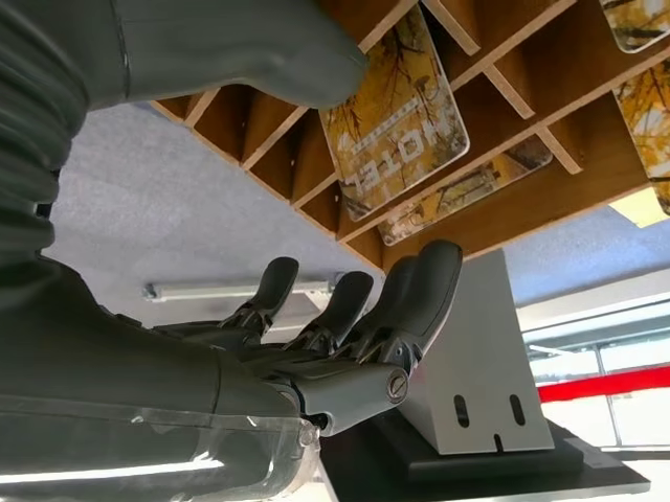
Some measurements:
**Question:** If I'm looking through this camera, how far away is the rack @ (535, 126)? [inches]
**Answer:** 4.8 inches.

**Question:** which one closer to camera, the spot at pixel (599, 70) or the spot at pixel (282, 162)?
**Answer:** The spot at pixel (599, 70).

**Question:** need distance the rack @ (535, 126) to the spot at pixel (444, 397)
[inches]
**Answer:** 23.7 inches.

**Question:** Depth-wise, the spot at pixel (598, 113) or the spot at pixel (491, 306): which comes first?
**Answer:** The spot at pixel (598, 113).

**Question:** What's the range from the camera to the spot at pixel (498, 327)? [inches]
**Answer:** 28.9 inches.

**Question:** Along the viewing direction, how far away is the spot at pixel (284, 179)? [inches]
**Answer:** 7.2 inches.

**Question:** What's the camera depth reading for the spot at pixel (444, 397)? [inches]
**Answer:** 25.9 inches.

